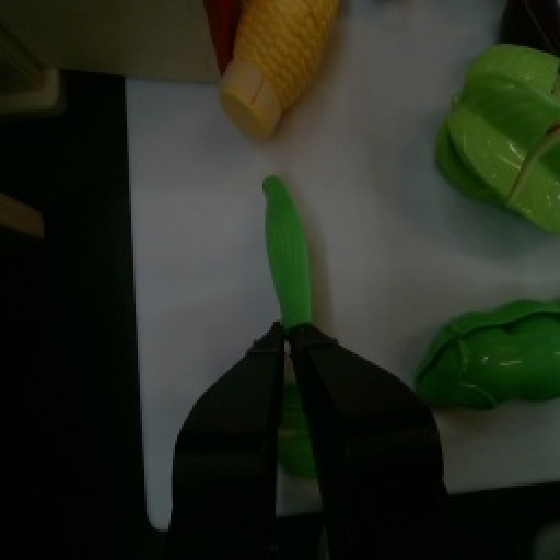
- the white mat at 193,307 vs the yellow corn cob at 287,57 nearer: the yellow corn cob
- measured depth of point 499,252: 16.5 cm
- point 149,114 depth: 17.5 cm
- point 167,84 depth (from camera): 17.6 cm
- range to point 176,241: 17.1 cm
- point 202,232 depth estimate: 17.1 cm
